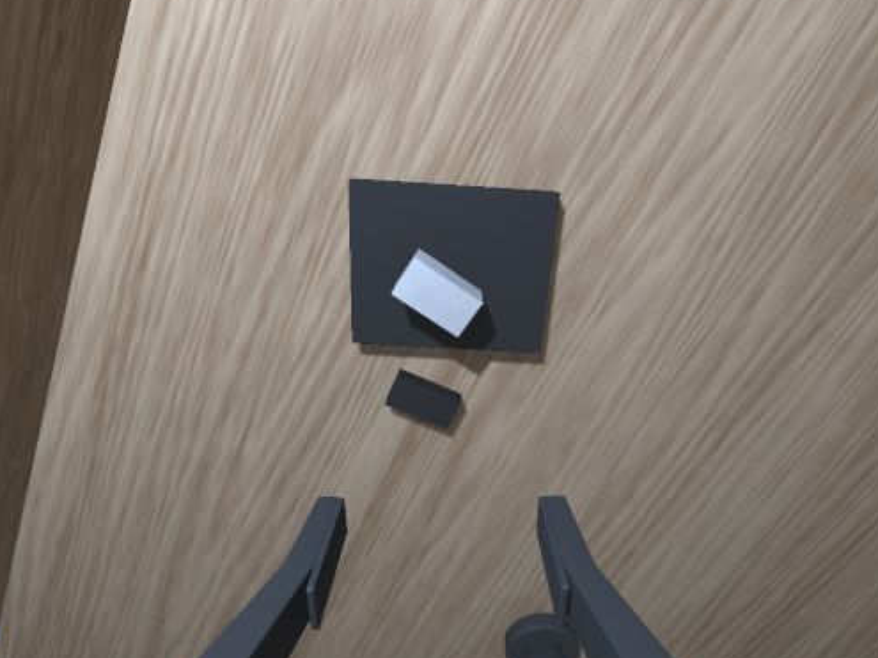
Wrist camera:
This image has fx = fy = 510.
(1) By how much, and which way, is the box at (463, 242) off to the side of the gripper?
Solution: Right 12 mm.
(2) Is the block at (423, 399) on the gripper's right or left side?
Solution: Left.
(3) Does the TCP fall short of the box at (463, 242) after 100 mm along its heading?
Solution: Yes.
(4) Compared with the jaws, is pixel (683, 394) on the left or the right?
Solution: Right.
